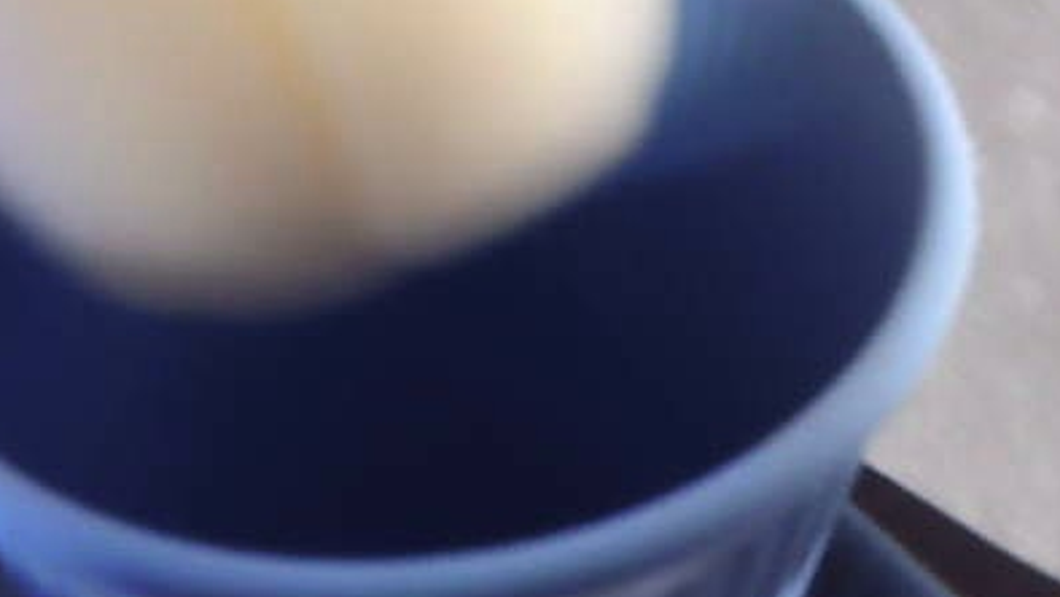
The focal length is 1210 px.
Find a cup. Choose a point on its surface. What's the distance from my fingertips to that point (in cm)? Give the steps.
Where the fingertips would meet: pixel (426, 437), depth ~ 13.4 cm
Cup: pixel (499, 504), depth ~ 14.9 cm
Ahead = object depth - fingertip depth = 14.9 - 13.4 = 1.5 cm
Right of the fingertips ~ 0.9 cm
Down from the fingertips ~ 1.1 cm
Total distance = sqrt(ahead**2 + right**2 + down**2) = sqrt(1.5**2 + 0.9**2 + 1.1**2) = 2.1 cm
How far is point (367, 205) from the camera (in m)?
0.125
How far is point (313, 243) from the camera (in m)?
0.126
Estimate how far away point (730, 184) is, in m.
0.108
